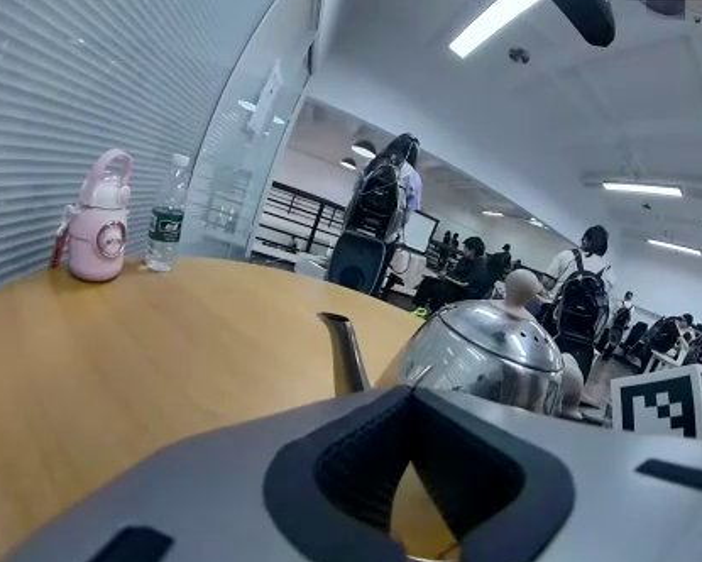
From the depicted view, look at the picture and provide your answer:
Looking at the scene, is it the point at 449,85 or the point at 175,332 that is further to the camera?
the point at 449,85

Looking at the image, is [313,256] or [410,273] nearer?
[410,273]

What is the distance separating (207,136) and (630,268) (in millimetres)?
7020

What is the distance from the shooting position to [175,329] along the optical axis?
36.8 centimetres

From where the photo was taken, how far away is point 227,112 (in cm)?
110.9

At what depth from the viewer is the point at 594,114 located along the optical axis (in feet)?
7.080

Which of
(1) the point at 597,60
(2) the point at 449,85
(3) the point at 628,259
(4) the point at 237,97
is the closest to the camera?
(4) the point at 237,97

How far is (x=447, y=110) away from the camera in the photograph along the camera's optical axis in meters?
3.090

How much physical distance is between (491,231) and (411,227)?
3.491 metres

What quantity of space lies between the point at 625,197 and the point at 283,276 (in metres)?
7.170

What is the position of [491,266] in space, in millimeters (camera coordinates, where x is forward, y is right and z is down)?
(2642, 1611, -159)

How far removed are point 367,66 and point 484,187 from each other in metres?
2.547

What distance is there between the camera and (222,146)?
1255 mm

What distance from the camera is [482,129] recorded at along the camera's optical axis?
3.237m

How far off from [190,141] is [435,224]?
242.3 centimetres

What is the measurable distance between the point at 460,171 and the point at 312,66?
2.522 m

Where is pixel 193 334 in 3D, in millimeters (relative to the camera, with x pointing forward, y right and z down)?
(376, -243, 82)

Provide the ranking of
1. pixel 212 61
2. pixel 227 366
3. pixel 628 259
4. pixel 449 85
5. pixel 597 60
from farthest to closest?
1. pixel 628 259
2. pixel 449 85
3. pixel 597 60
4. pixel 212 61
5. pixel 227 366

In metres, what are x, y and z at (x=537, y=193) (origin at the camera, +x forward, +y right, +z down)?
(3.721, 3.364, -1.623)

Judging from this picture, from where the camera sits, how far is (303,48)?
1716 mm

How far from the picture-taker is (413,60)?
2.758 metres

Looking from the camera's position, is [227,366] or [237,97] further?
[237,97]

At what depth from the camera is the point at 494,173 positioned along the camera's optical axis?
3499 millimetres
